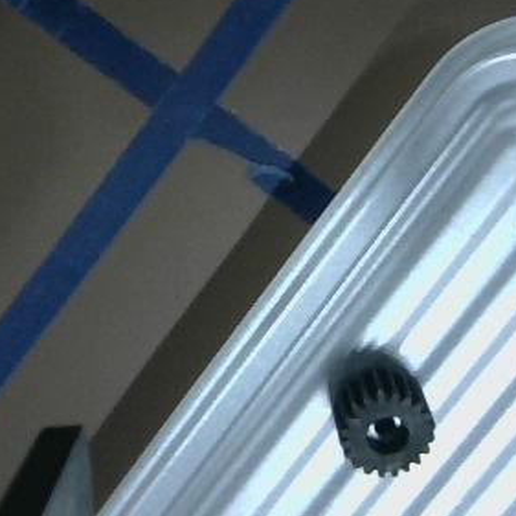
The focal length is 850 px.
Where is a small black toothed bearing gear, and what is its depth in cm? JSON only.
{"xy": [382, 417], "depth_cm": 18.2}
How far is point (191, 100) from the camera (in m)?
0.185
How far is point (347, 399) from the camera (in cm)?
18.8
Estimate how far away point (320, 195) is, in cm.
19.0
